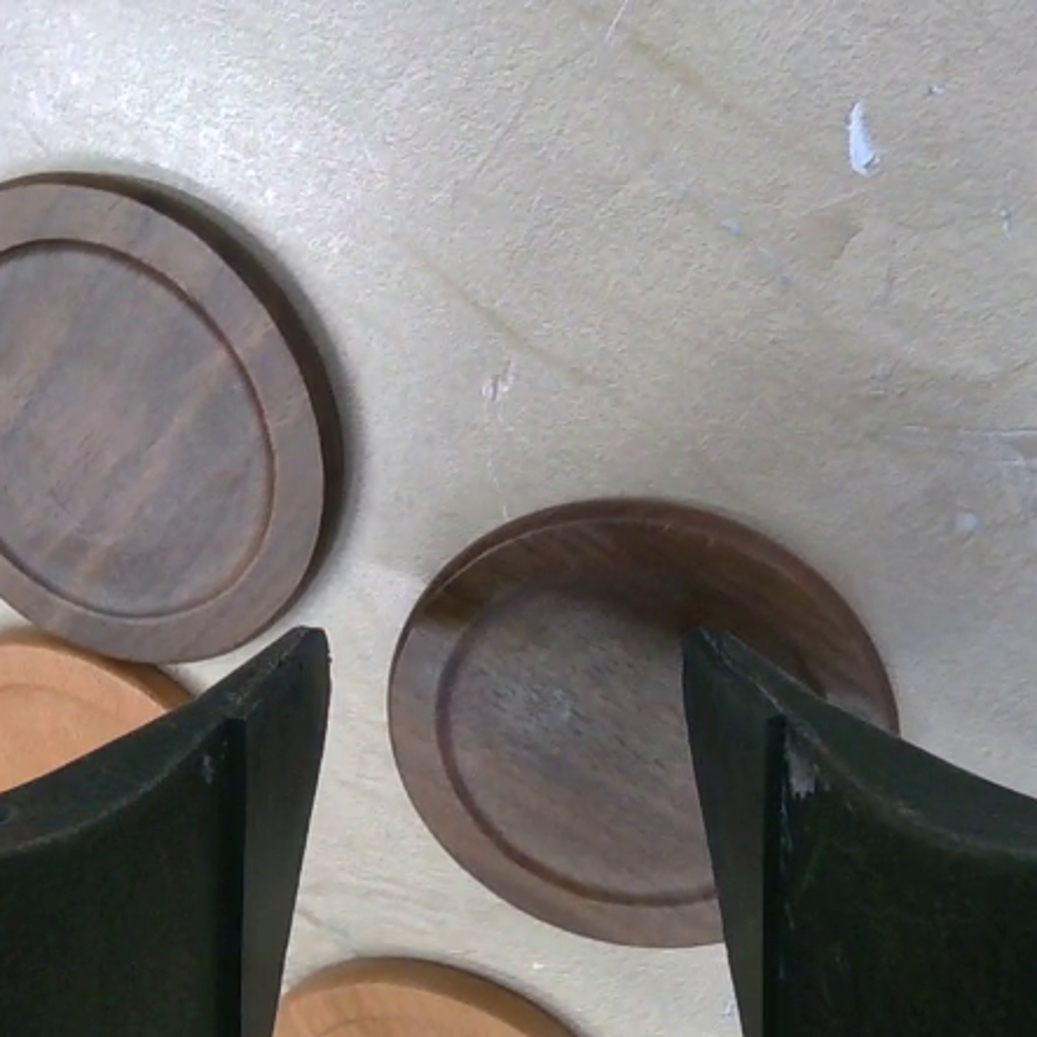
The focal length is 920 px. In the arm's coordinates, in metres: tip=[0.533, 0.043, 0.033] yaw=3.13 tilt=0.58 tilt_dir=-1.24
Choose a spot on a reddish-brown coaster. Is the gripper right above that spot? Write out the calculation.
Reddish-brown coaster: pixel (539, 738)
Where the gripper would land: (518, 618)
Error right in the picture ≈ 0.004 m
Error up in the picture ≈ -0.024 m
Picture right, in the arm's axes = (cos(yaw), sin(yaw)) = (cos(3.13), sin(3.13)) = (-1.000, 0.012)
Picture up, in the arm's axes = (-sin(yaw), cos(yaw)) = (-0.012, -1.000)
Move = error right × picture right + error up × picture up = 0.004 × (-1.000, 0.012) + (-0.024) × (-0.012, -1.000) = (-0.004, 0.024) m
Goal = tip + move = (0.533, 0.043) + (-0.004, 0.024) = (0.529, 0.067) m
Length of the move = √((-0.004)² + 0.024²) = 0.024 m
Lined up (within 0.02 m)? 0.024 ≥ 0.02, so no
